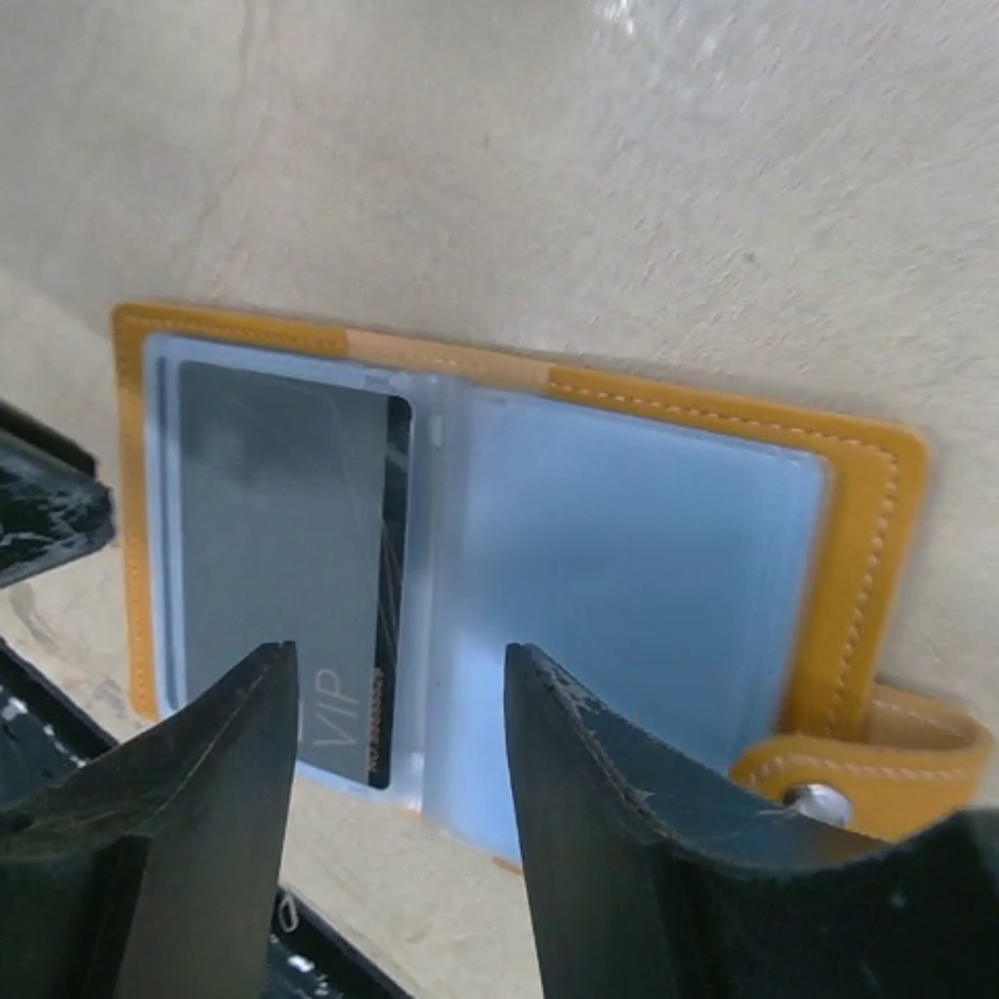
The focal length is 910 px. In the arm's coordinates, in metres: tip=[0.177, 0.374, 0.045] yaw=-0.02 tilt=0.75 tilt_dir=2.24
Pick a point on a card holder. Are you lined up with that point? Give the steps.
Card holder: at (406, 500)
Where the gripper would land if lowered vertically: (470, 619)
Error right in the image ≈ -0.013 m
Error up in the image ≈ 0.022 m
Image right, in the arm's axes = (cos(yaw), sin(yaw)) = (cos(-0.02), sin(-0.02)) = (1.000, -0.020)
Image up, in the arm's axes = (-sin(yaw), cos(yaw)) = (0.020, 1.000)
Move = error right × image right + error up × image up = -0.013 × (1.000, -0.020) + 0.022 × (0.020, 1.000) = (-0.013, 0.022) m
Target = tip + move = (0.177, 0.374) + (-0.013, 0.022) = (0.164, 0.396) m
Length of the move = √((-0.013)² + 0.022²) = 0.026 m
Lined up (within 0.02 m)? 0.026 ≥ 0.02, so no
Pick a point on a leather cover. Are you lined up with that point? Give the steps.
Leather cover: at (860, 748)
Where the gripper would land if lowered vertically: (470, 619)
Error right in the image ≈ 0.068 m
Error up in the image ≈ -0.002 m
Image right, in the arm's axes = (cos(yaw), sin(yaw)) = (cos(-0.02), sin(-0.02)) = (1.000, -0.020)
Image up, in the arm's axes = (-sin(yaw), cos(yaw)) = (0.020, 1.000)
Move = error right × image right + error up × image up = 0.068 × (1.000, -0.020) + (-0.002) × (0.020, 1.000) = (0.068, -0.003) m
Target = tip + move = (0.177, 0.374) + (0.068, -0.003) = (0.245, 0.371) m
Length of the move = √(0.068² + (-0.003)²) = 0.068 m
Lined up (within 0.02 m)? 0.068 ≥ 0.02, so no
